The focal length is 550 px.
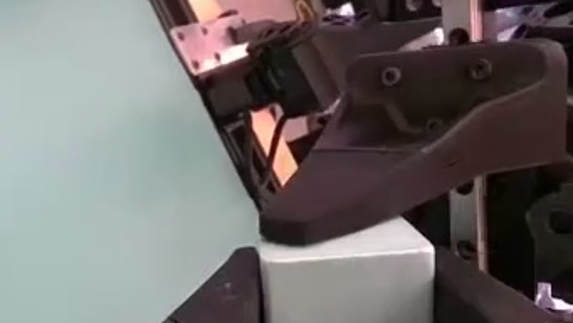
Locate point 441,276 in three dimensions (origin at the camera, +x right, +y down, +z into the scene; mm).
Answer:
(26, 19, 90)

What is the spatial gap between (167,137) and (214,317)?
0.430 m

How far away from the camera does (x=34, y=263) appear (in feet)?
1.078

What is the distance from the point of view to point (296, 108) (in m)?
0.544

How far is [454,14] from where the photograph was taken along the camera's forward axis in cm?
15.1

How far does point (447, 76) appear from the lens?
142 millimetres

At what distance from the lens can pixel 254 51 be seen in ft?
1.807

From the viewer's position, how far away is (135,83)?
48.1cm

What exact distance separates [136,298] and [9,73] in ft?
0.584

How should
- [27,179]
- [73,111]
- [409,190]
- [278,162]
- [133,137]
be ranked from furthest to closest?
[278,162]
[133,137]
[73,111]
[27,179]
[409,190]

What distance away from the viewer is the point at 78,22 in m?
0.444

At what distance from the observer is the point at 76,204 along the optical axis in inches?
14.75

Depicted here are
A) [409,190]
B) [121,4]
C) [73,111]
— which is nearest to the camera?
[409,190]

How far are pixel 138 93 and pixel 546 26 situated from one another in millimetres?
379

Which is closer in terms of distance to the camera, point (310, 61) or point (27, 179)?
point (27, 179)

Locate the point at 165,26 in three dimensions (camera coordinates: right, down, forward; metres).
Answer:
(-0.121, -0.135, 0.549)

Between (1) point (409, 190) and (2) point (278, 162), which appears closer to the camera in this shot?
(1) point (409, 190)

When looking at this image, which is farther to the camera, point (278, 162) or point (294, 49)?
point (278, 162)

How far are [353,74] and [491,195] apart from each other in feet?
0.179

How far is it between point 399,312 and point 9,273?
288 millimetres

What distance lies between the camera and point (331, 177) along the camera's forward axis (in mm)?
113

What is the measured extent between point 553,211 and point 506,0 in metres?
0.060

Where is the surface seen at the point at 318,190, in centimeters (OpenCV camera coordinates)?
(0.6, 0.6, 10.9)
